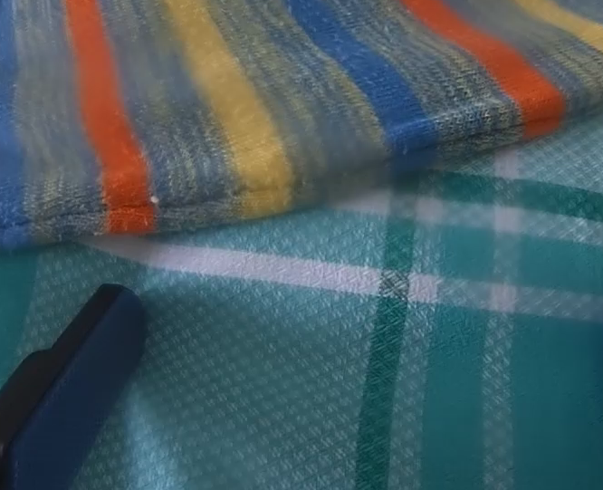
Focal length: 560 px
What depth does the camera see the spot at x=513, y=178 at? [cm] ~10.3 cm
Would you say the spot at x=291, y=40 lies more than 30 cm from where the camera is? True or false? false
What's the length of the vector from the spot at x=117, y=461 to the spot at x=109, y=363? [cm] ~1.7 cm
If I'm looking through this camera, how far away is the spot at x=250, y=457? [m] ~0.086 m
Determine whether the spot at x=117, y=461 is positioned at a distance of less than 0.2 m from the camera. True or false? true
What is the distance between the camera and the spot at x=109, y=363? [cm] ~8.9 cm
